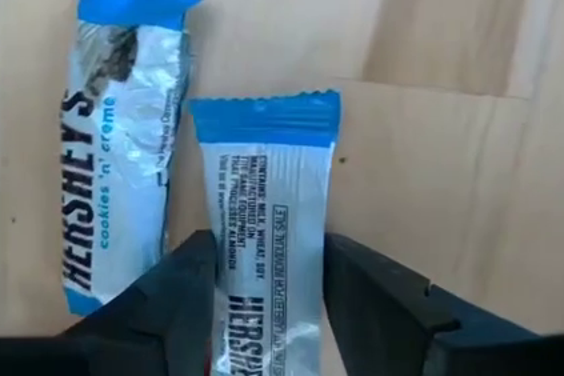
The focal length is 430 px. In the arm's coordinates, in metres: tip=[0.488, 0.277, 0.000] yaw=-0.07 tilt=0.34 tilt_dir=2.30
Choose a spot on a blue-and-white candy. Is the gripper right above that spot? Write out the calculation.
Blue-and-white candy: pixel (268, 254)
Where the gripper would land: (276, 247)
Error right in the picture ≈ 0.000 m
Error up in the picture ≈ 0.003 m
Picture right, in the arm's axes = (cos(yaw), sin(yaw)) = (cos(-0.07), sin(-0.07)) = (0.998, -0.070)
Picture up, in the arm's axes = (-sin(yaw), cos(yaw)) = (0.070, 0.998)
Move = error right × picture right + error up × picture up = 0.000 × (0.998, -0.070) + 0.003 × (0.070, 0.998) = (0.000, 0.003) m
Target = tip + move = (0.488, 0.277) + (0.000, 0.003) = (0.488, 0.280) m
Length of the move = √(0.000² + 0.003²) = 0.003 m
Lined up (within 0.02 m)? 0.003 < 0.02, so yes
